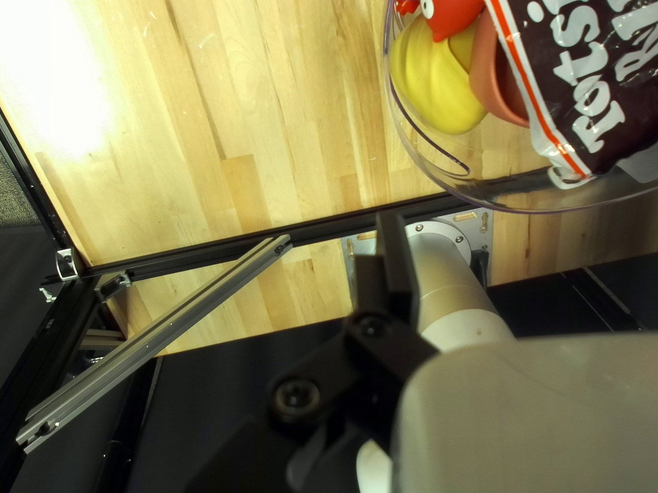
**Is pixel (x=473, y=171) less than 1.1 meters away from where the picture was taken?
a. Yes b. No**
a.

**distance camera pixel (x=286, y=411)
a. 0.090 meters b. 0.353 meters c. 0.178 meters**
a.

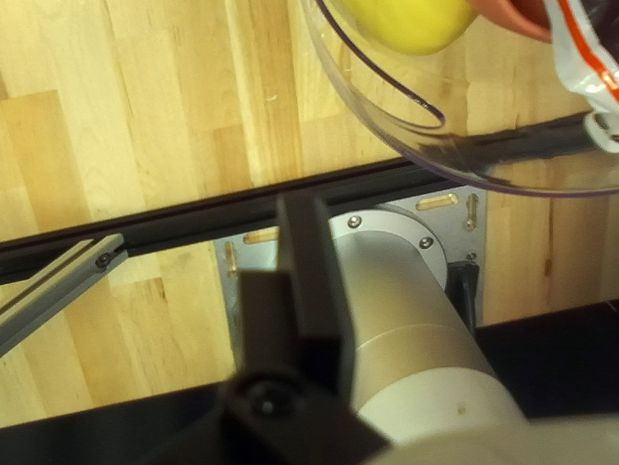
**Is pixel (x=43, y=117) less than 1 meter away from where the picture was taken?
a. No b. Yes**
b.

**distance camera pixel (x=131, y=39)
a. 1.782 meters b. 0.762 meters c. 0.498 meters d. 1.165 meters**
c.

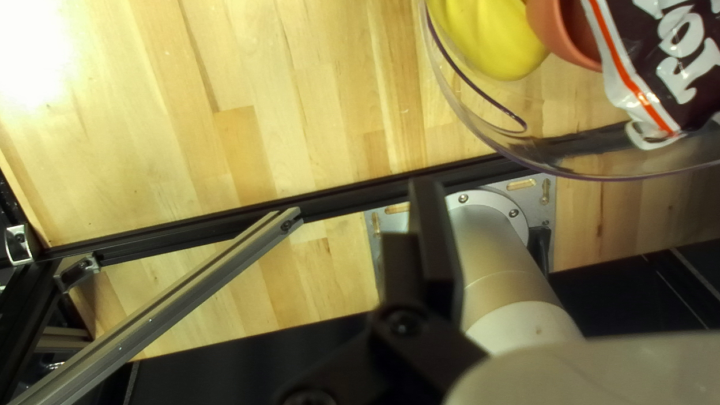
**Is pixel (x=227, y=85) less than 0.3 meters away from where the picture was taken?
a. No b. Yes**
a.

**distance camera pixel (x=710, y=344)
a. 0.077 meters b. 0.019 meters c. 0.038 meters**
a.

